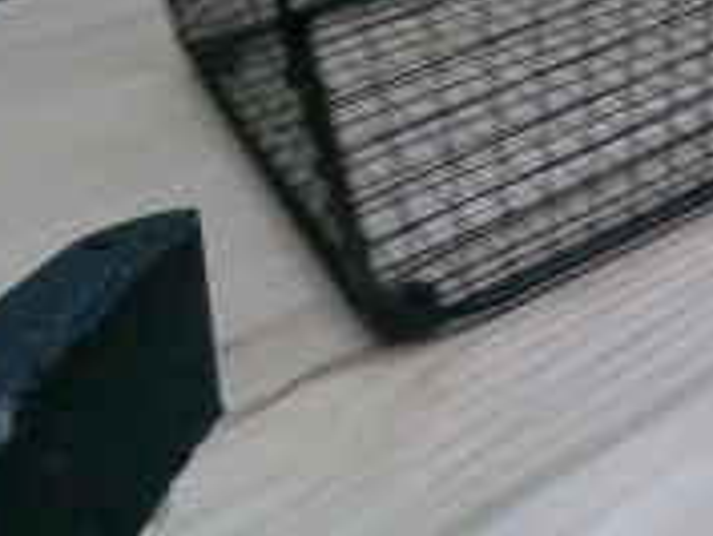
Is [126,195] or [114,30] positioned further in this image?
[114,30]

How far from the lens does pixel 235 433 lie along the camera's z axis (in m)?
0.223

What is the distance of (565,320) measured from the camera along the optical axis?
226 millimetres

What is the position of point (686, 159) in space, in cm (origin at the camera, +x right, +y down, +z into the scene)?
(10.5, -3.4, 26.4)

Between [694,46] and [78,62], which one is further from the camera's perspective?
[78,62]

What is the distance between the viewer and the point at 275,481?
20.9cm

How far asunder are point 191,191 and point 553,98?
0.129 m

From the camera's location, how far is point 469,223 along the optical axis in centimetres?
25.9

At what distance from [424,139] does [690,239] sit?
0.333ft

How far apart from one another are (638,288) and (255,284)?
4.29 inches

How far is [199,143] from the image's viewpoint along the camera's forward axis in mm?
330

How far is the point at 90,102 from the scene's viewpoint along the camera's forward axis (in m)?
0.369

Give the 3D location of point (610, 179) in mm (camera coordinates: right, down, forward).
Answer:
(79, -27, 262)

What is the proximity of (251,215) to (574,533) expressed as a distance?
151 millimetres

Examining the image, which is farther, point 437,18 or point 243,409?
point 437,18

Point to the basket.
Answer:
(634, 6)

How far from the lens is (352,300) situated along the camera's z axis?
249 millimetres

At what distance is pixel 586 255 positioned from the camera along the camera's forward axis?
0.234 meters
